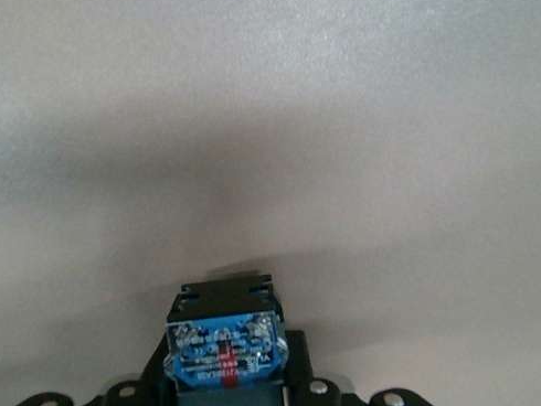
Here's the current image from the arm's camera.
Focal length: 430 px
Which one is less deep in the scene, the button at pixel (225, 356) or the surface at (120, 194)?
button at pixel (225, 356)
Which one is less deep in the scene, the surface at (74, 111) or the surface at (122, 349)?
surface at (74, 111)
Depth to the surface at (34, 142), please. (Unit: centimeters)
14.2
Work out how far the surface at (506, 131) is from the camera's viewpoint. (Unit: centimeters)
14.9
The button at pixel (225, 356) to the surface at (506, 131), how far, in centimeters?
12.1
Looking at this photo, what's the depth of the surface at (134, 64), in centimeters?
13.7
